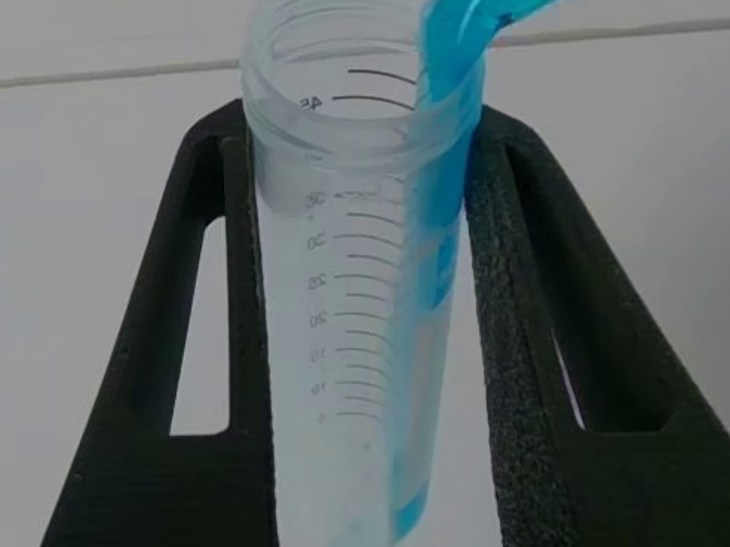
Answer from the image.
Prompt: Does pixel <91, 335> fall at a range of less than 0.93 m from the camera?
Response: yes

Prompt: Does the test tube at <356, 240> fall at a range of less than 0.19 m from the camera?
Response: yes

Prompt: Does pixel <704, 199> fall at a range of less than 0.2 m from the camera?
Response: no

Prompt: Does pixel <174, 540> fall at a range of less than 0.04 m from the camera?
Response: no

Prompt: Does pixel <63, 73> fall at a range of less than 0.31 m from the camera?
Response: no

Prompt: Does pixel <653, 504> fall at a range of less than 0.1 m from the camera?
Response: yes

